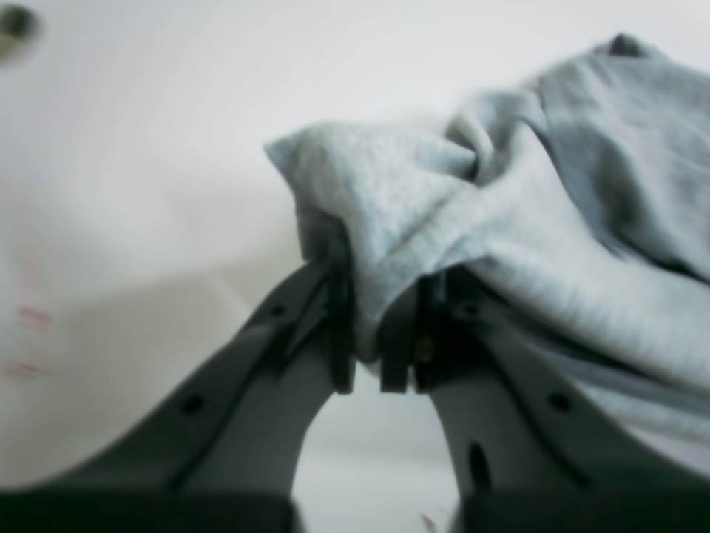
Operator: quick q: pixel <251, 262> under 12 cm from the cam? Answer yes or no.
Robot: No.
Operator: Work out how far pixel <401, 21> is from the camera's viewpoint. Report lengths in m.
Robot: Roughly 0.306 m.
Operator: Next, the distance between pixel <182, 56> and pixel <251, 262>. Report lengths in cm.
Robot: Roughly 20.1 cm.
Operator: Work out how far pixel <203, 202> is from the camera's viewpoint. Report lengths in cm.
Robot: Roughly 29.1 cm.
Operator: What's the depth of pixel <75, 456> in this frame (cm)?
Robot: Roughly 25.0 cm.
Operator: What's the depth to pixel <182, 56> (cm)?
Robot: Roughly 34.3 cm.
